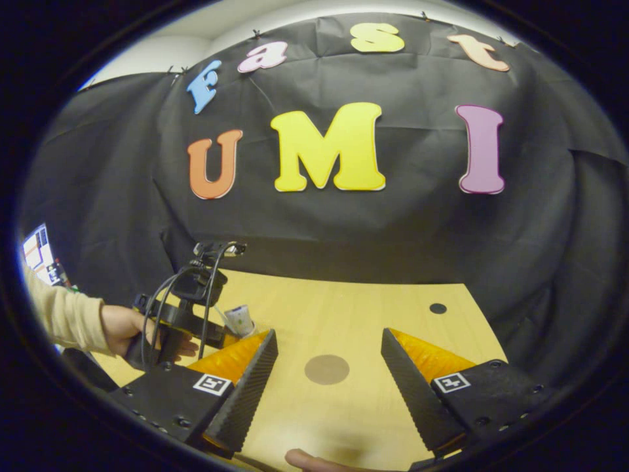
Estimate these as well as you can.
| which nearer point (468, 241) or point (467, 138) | point (467, 138) |
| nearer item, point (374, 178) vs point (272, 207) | point (374, 178) |
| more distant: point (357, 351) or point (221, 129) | point (221, 129) |
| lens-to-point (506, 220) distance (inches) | 19 |
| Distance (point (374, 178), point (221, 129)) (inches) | 26 |
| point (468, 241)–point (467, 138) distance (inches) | 14 |
